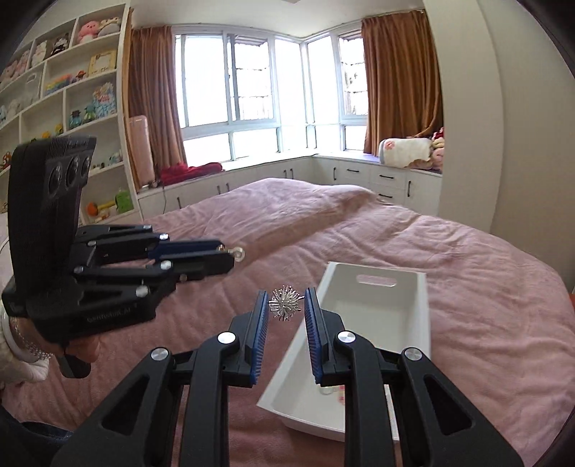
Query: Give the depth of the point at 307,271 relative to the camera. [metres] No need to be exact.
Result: 0.52
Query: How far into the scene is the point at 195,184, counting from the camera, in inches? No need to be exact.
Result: 62
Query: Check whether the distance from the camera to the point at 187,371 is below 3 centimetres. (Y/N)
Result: N.
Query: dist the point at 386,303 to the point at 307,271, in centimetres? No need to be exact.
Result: 20
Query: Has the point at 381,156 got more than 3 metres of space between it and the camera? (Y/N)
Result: N.
